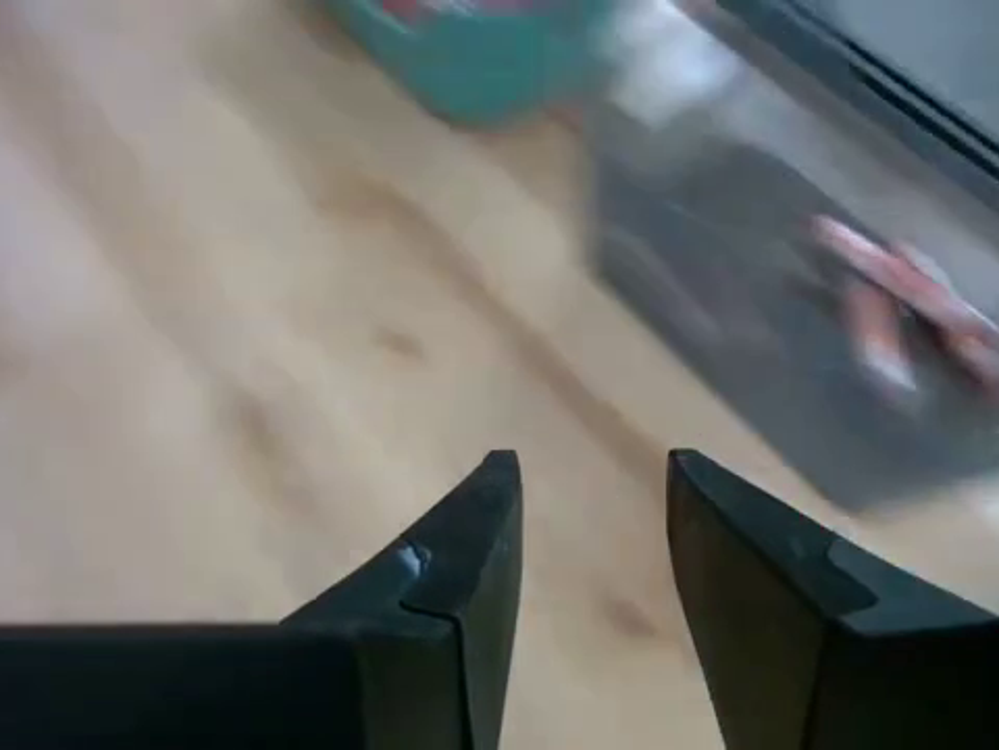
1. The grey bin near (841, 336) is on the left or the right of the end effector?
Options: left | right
right
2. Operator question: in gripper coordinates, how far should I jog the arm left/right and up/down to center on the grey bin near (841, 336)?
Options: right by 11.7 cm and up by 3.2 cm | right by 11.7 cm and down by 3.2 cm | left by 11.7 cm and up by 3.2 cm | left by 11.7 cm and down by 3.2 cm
right by 11.7 cm and down by 3.2 cm
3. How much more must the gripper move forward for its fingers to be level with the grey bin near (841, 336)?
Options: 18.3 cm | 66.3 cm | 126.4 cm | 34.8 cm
18.3 cm
